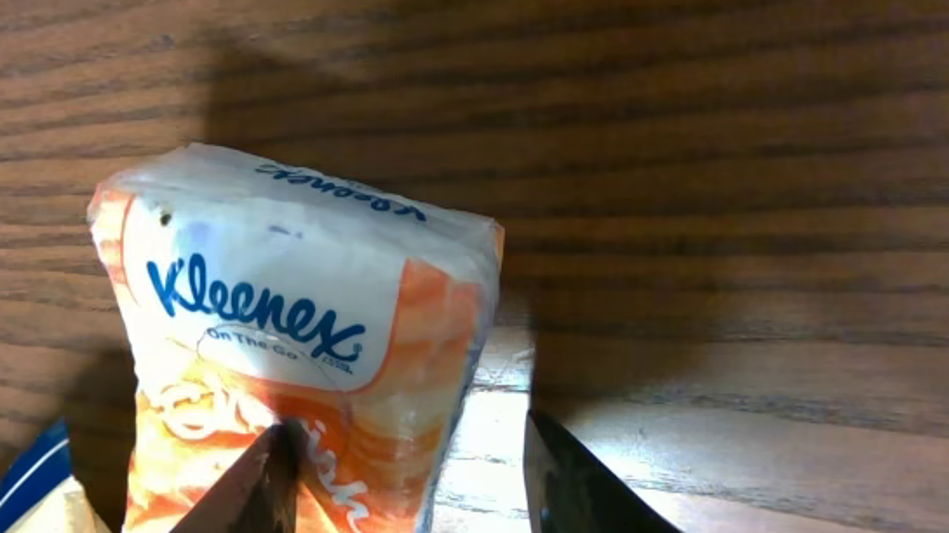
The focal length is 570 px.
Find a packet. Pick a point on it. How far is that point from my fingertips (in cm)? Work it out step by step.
Where the fingertips would meet: pixel (392, 468), depth ~ 9.5 cm
Packet: pixel (307, 286), depth ~ 7.3 cm
Forward = object depth - fingertip depth = 7.3 - 9.5 = -2.2 cm
Right of the fingertips ~ -1.1 cm
Down from the fingertips ~ -3.2 cm
Total distance = sqrt(forward**2 + right**2 + down**2) = sqrt((-2.2)**2 + (-1.1)**2 + (-3.2)**2) = 4.0 cm
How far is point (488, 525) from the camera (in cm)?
10.3
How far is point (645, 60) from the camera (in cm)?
7.4
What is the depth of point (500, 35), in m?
0.078
